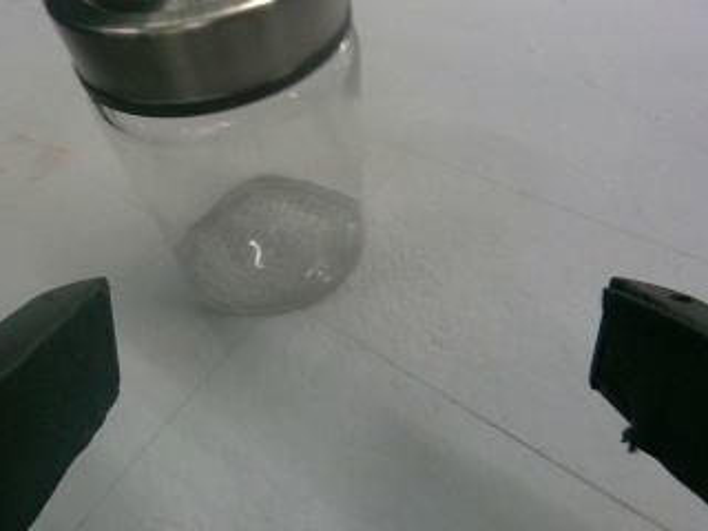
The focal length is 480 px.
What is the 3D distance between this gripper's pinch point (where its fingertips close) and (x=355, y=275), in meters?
0.069

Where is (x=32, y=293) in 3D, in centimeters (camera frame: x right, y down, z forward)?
(-13.3, 1.1, 18.5)

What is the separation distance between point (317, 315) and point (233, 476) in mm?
60

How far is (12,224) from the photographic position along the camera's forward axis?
0.209 m

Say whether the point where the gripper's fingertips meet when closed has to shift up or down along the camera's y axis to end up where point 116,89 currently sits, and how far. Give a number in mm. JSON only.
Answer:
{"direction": "up", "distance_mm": 48}

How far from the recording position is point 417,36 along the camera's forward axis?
0.908 ft

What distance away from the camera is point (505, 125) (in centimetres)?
22.6

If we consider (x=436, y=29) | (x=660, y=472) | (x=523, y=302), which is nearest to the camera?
(x=660, y=472)

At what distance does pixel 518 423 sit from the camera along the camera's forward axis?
14.8 cm

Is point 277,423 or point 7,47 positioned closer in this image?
point 277,423

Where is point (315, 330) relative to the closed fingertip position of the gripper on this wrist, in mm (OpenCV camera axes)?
(-12, 14, 56)

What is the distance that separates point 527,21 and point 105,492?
0.992 ft

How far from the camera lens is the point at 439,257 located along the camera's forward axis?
0.185 meters

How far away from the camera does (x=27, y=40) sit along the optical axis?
31.1 centimetres

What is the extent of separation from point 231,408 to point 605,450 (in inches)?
4.41

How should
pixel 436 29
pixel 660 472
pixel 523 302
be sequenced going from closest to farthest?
1. pixel 660 472
2. pixel 523 302
3. pixel 436 29

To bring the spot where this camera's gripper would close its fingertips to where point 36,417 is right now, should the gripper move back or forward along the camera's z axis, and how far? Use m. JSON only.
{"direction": "back", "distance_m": 0.050}

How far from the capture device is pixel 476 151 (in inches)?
8.54

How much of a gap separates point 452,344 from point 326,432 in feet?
0.167

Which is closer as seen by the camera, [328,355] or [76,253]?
[328,355]

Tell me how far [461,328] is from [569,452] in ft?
0.156

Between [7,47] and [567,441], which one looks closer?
[567,441]

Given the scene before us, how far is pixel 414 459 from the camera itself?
143mm

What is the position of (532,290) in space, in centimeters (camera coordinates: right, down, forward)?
(6.2, 0.9, 17.4)

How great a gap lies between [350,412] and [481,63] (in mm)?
196

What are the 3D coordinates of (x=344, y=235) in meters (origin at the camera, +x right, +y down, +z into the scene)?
(-0.004, -0.012, 0.193)

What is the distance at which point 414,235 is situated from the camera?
19.1 centimetres
